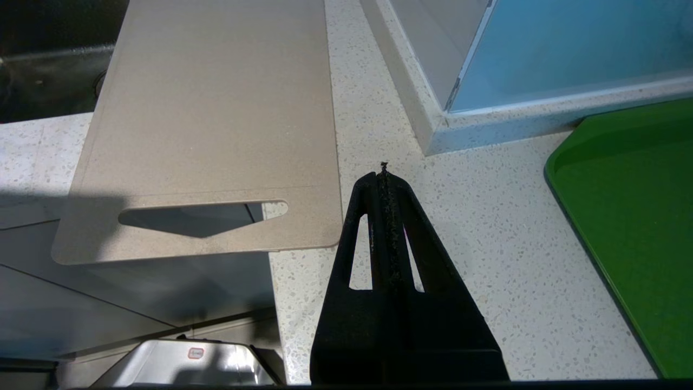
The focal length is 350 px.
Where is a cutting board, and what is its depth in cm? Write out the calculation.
Position in the image: (210, 134)
Endpoints: (87, 133), (333, 116)
Size in the image = √((333 - 87)² + (133 - 116)²) = 247 px
Physical size ≈ 25.9 cm
Distance from the camera = focal length × physical size / size in the image = 350 × 25.9 / 247 = 36.7 cm
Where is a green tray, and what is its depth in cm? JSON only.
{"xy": [619, 166], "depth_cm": 36.9}
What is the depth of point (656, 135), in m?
0.38
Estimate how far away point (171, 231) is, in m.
0.33
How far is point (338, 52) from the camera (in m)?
0.43
